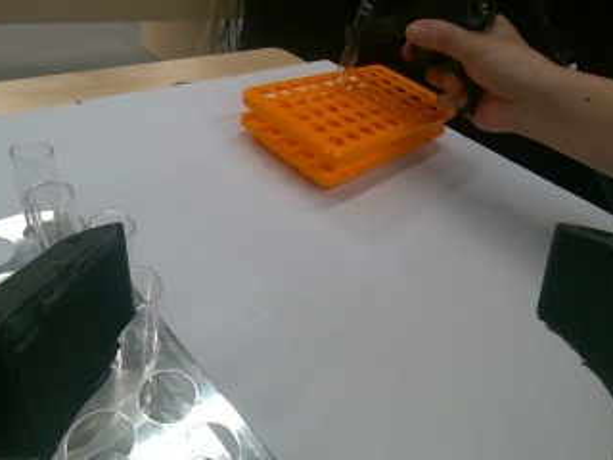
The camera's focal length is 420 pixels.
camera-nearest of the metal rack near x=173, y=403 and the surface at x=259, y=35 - The metal rack near x=173, y=403.
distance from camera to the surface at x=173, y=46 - 1952 millimetres.
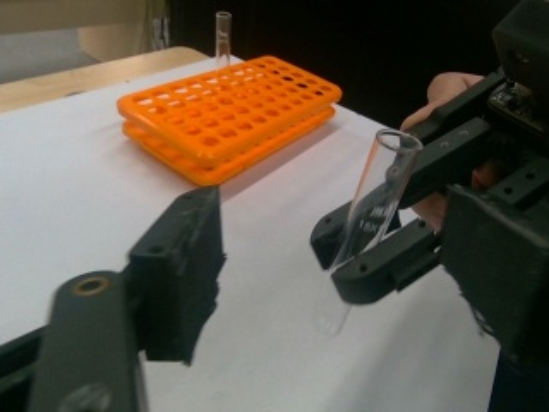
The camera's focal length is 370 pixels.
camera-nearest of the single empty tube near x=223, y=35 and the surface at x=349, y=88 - The single empty tube near x=223, y=35.
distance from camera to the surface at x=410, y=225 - 131 millimetres.
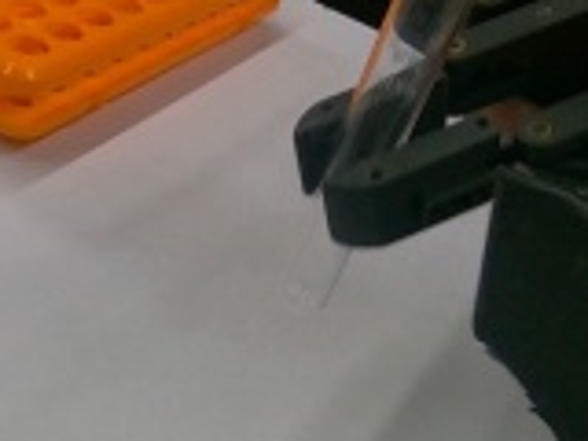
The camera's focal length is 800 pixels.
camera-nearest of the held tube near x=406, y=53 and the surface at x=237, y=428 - The held tube near x=406, y=53.
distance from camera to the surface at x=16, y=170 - 332 millimetres.
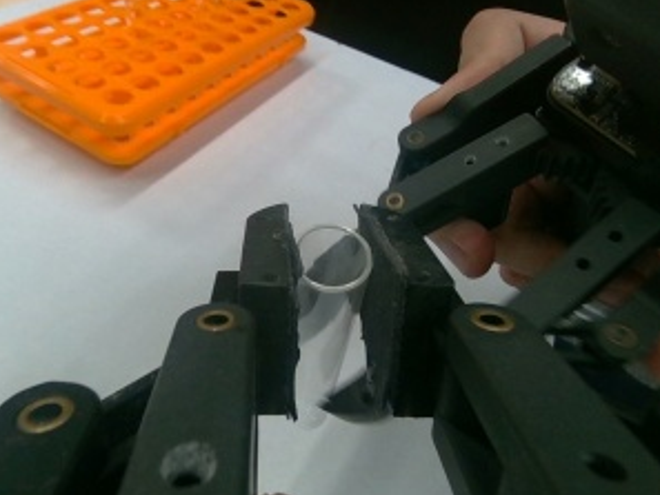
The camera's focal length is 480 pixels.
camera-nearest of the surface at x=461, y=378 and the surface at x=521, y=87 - The surface at x=461, y=378.
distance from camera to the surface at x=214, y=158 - 322 millimetres.
